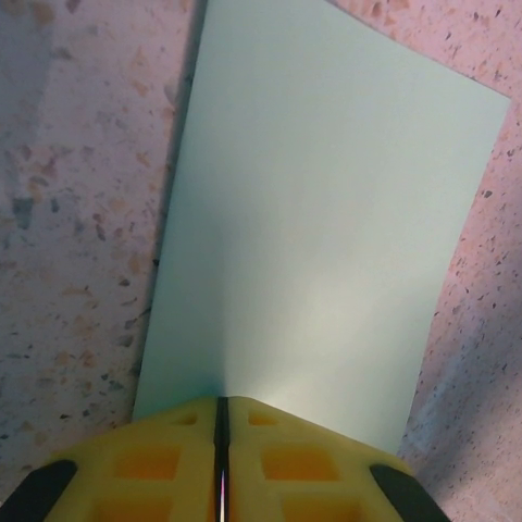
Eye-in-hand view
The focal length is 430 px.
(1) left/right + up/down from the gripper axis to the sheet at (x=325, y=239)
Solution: right: 0.9 in / up: 1.4 in
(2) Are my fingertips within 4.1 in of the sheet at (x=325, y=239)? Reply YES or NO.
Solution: YES
